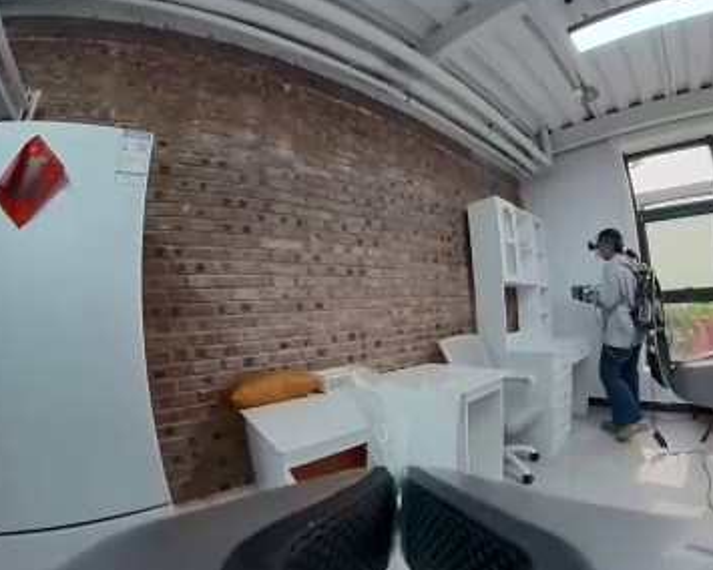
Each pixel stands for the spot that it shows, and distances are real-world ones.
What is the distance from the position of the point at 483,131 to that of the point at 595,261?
172.3cm

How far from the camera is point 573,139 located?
2635 mm

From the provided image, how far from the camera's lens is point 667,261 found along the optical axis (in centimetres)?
220.5

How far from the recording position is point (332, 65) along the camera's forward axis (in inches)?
61.77

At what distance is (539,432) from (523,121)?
9.500 feet

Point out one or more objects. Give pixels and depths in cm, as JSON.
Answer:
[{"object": "person", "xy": [619, 324], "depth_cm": 171.7}]

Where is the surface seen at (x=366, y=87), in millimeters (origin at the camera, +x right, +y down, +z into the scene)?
(36, -1302, 1858)

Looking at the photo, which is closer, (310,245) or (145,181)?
(145,181)

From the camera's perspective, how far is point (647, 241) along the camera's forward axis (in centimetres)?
235.2

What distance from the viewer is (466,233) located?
93.00 inches

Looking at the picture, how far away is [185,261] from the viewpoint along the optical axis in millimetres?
1180

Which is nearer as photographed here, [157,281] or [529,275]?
[157,281]

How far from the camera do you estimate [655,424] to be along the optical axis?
66.48 inches

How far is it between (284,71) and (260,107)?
0.33 meters

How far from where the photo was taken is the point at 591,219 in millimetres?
2580

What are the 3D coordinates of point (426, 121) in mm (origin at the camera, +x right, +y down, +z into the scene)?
(513, -1288, 2217)

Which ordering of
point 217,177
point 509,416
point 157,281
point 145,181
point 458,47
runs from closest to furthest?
point 145,181 → point 157,281 → point 217,177 → point 509,416 → point 458,47

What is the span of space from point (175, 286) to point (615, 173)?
12.233ft
